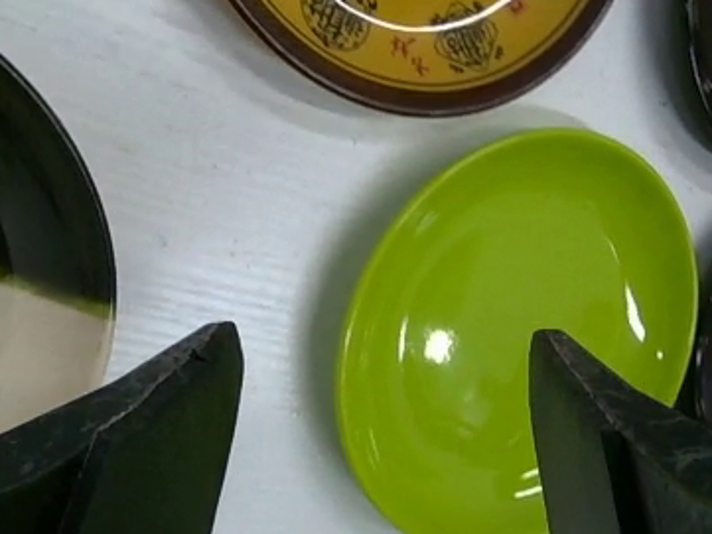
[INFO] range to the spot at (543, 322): 27.7 cm
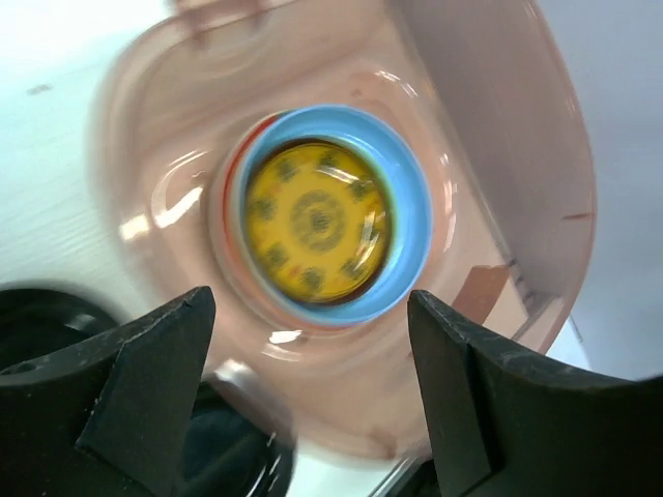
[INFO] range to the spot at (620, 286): 52.7 cm
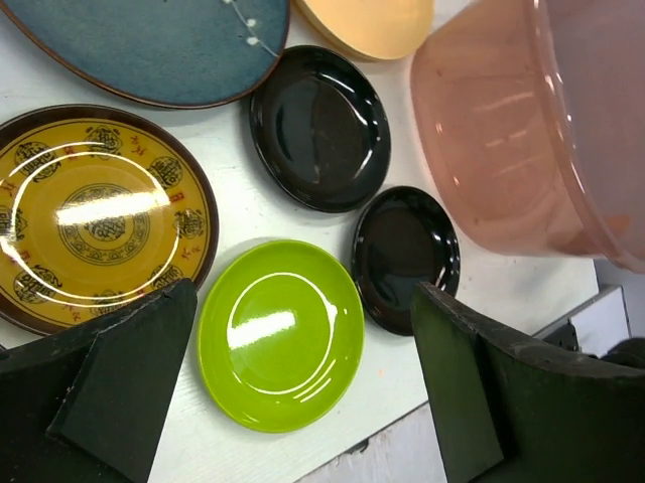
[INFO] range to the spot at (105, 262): 26.1 cm
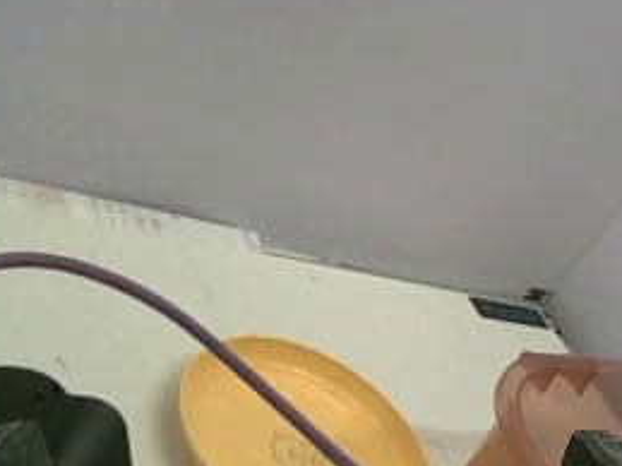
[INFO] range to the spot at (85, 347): 65.9 cm
